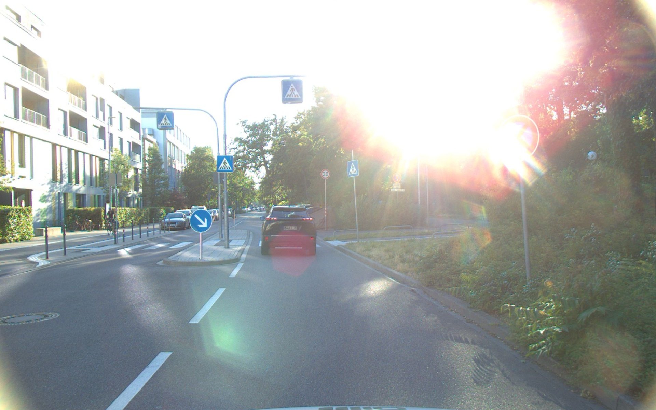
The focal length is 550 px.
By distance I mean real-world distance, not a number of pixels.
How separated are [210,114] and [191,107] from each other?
3.10 ft

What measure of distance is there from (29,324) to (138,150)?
72888 mm

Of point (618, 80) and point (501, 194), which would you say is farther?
point (501, 194)

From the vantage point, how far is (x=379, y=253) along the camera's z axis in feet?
53.2

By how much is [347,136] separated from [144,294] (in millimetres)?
25549

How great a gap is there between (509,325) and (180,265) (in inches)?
385

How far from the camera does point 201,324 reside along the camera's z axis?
6862 mm

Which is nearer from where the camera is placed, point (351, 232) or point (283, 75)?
point (283, 75)

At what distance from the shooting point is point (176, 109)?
27.0 metres

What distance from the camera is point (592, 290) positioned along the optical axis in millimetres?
4844

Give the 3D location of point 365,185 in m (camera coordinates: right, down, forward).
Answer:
(2.51, -1.18, 43.06)

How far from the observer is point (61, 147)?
4652cm

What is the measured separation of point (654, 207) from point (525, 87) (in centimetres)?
2927

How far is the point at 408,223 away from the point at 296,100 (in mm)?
10882

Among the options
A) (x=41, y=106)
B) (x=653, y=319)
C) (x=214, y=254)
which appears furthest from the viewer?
(x=41, y=106)

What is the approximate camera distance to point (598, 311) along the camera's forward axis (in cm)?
479

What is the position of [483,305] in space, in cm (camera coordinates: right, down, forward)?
(206, 136, 756)

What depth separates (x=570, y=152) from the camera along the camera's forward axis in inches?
1442

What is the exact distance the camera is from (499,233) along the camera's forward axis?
39.3 feet

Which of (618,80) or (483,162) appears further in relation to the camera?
(483,162)

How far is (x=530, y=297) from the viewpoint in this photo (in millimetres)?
6853

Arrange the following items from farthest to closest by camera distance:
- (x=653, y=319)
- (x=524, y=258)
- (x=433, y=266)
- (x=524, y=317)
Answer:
(x=433, y=266) > (x=524, y=258) > (x=524, y=317) > (x=653, y=319)

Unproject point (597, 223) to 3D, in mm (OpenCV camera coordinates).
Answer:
(5488, 426, 11476)
